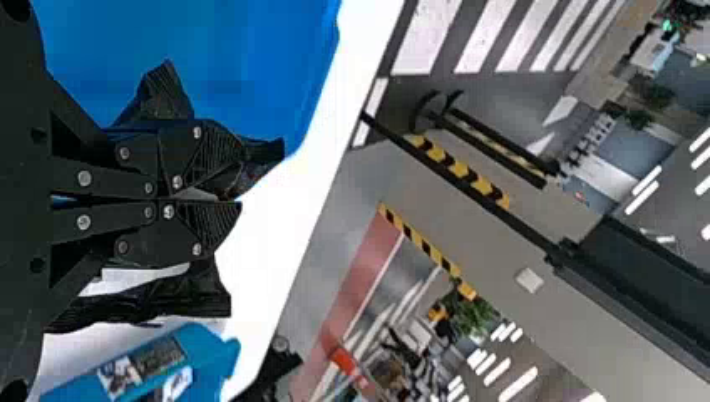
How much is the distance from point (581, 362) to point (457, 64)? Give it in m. Best guess: 2.04 m.
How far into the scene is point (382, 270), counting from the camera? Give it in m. I'd estimate 4.29 m.
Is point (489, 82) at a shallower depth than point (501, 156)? No.
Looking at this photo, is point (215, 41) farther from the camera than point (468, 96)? No.
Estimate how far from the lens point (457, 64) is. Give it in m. Depth: 2.40 m.
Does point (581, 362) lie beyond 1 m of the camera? Yes.
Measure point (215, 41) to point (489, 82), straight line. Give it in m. ~3.14 m
